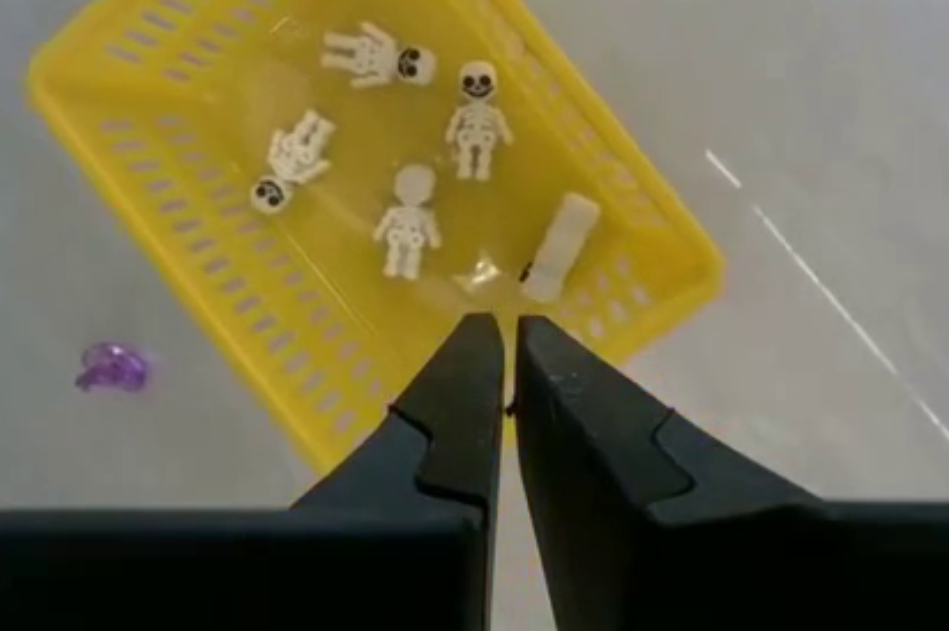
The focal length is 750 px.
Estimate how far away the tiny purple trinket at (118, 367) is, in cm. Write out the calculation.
Physical span ~ 2.1 cm
Edges: (86, 367), (148, 367)
Span in the image = 148 - 86 = 62 px
Depth = focal length * physical span / span in the image = 750 * 2.1 / 62 = 25.4 cm
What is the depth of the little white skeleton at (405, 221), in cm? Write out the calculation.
Physical span ~ 3.4 cm
Edges: (400, 170), (412, 280)
Span in the image = sqrt((412 - 400)**2 + (280 - 170)**2) = 111 px
Depth = focal length * physical span / span in the image = 750 * 3.4 / 111 = 23.0 cm
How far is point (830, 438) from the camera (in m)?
0.227
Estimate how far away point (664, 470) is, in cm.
6.4
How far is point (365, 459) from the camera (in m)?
0.066
